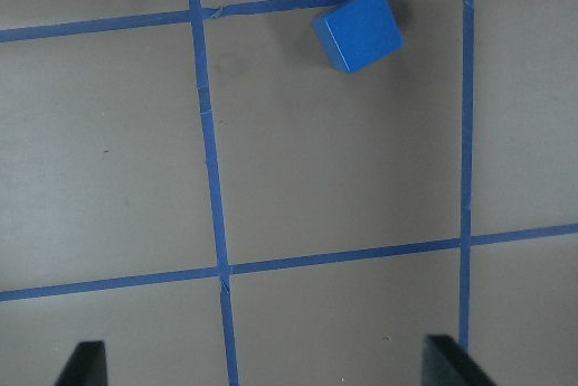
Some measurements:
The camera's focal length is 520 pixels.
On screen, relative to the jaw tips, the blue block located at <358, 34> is higher.
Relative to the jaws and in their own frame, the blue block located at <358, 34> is 9cm right, 13cm up and 26cm forward.
